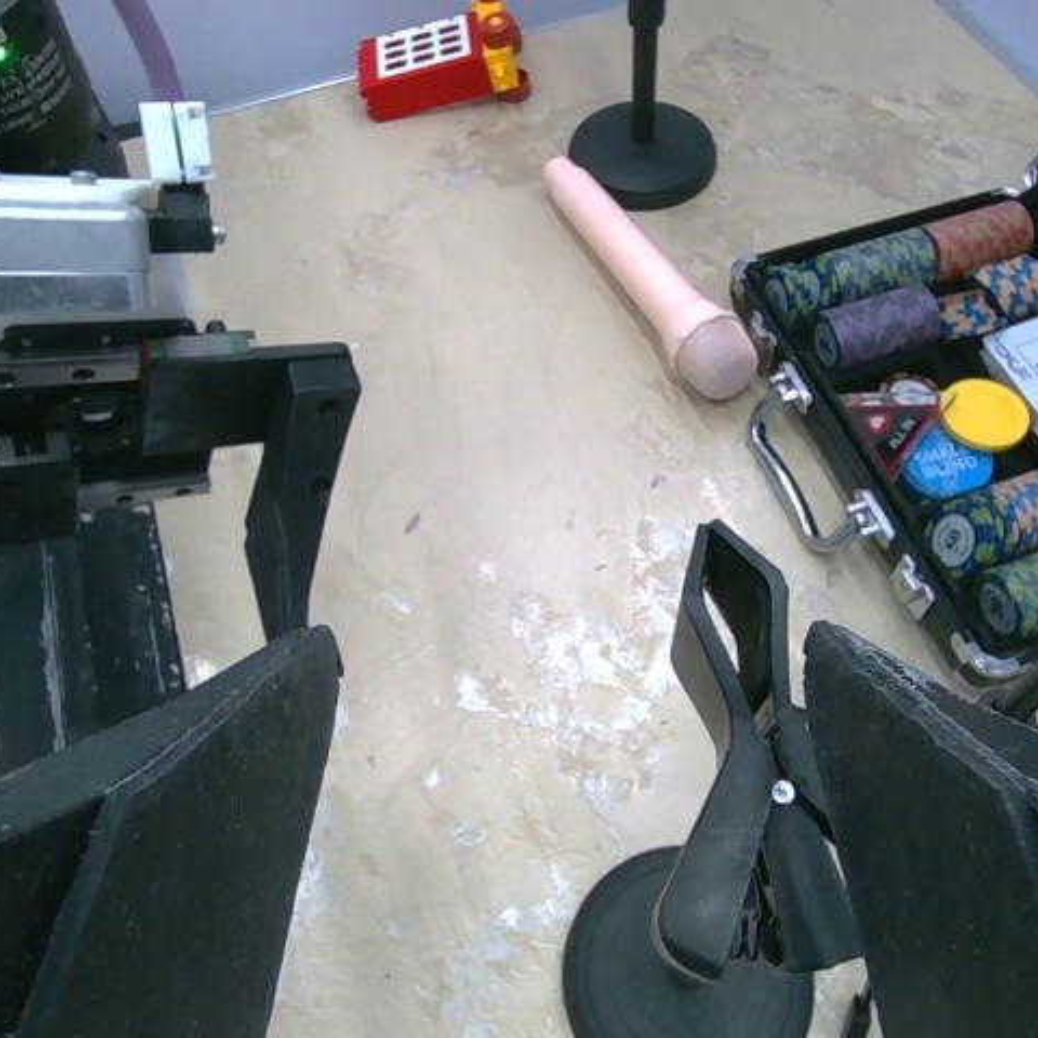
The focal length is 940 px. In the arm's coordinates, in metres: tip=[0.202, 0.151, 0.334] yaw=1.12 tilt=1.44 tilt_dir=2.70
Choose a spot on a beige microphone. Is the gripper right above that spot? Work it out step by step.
Beige microphone: pixel (701, 334)
Where the gripper would land: (597, 1018)
Error right in the picture ~ 0.068 m
Error up in the picture ~ 0.349 m
Picture right, in the arm's axes = (cos(yaw), sin(yaw)) = (cos(1.12), sin(1.12)) = (0.436, 0.900)
Picture up, in the arm's axes = (-sin(yaw), cos(yaw)) = (-0.900, 0.436)
Move = error right * picture right + error up * picture up = 0.068 * (0.436, 0.900) + 0.349 * (-0.900, 0.436) = (-0.284, 0.213) m
New position = tip + move = (0.202, 0.151) + (-0.284, 0.213) = (-0.082, 0.364) m
Distance to move = sqrt((-0.284)**2 + 0.213**2) = 0.355 m
Lined up (within 0.02 m)? 0.355 >= 0.02, so no
